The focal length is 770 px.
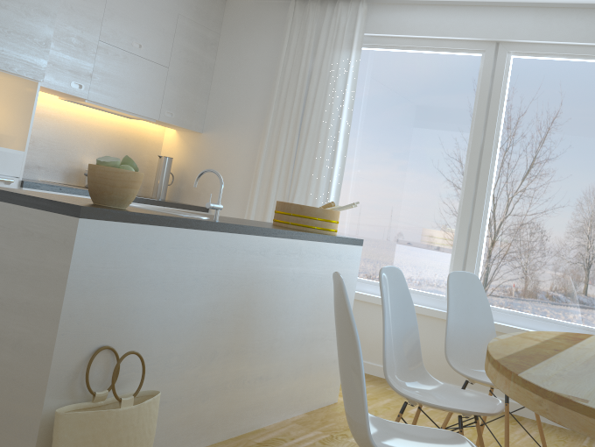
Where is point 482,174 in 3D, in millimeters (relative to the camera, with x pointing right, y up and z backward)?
(1287, 340, -5413)

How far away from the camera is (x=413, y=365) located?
3.17 meters

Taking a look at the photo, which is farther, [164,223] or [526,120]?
[526,120]

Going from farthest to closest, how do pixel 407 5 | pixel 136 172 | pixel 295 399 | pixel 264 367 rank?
pixel 407 5 > pixel 295 399 > pixel 264 367 > pixel 136 172

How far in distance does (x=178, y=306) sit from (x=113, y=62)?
9.29 ft

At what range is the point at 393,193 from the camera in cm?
574

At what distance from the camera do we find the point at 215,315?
3302 mm

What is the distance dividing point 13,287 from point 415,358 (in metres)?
1.57

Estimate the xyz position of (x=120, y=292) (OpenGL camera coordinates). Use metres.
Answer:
(-0.62, -0.24, -2.73)

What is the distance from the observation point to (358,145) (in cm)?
589

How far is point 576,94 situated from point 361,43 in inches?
62.6

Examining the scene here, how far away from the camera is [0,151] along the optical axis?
14.4 ft

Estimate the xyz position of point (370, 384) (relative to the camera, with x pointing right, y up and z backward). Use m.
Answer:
(0.48, -1.06, -5.30)

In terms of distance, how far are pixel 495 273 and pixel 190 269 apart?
2.90m

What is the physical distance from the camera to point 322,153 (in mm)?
5813

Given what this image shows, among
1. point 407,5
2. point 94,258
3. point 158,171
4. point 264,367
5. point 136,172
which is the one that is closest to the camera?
point 94,258

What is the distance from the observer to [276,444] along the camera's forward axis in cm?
361

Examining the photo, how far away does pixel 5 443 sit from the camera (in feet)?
8.37

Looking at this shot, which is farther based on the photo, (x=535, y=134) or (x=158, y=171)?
(x=158, y=171)

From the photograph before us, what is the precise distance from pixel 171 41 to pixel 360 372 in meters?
4.38

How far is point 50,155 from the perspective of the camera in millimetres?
5498

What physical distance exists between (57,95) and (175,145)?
4.70 feet

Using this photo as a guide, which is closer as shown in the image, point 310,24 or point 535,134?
point 535,134
